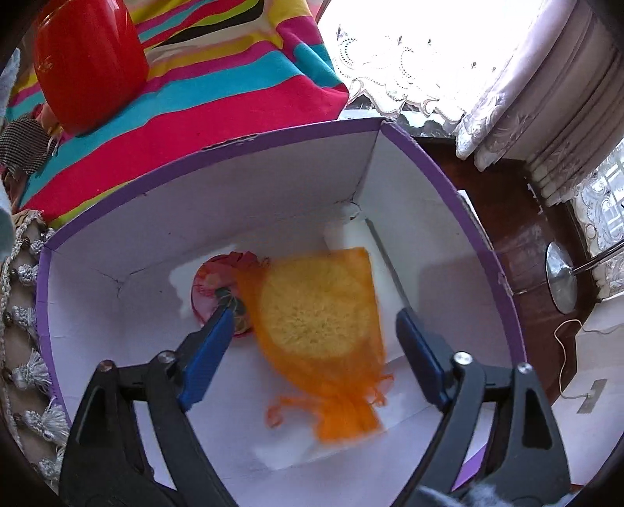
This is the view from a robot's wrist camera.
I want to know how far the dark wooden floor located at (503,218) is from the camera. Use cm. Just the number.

92.4

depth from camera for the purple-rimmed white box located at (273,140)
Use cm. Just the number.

14.1

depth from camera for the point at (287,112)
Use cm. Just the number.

16.3

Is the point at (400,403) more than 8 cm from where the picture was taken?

yes

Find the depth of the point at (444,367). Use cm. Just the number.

6.5

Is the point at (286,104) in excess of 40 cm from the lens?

no

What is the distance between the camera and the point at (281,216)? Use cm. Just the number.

22.9

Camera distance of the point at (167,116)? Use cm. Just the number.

15.9

